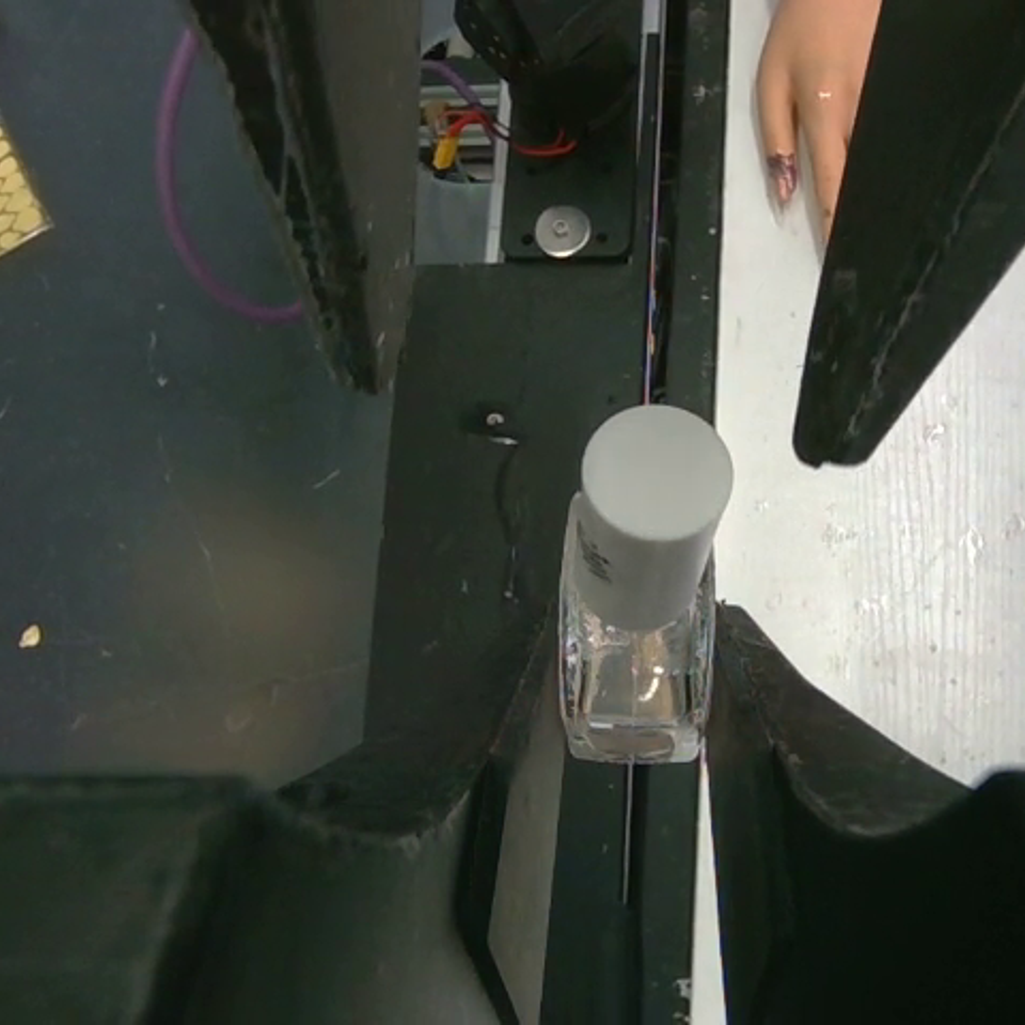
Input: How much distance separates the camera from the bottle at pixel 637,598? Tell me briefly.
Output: About 0.106 meters.
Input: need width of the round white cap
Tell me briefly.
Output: About 0.014 meters, judging by the image.
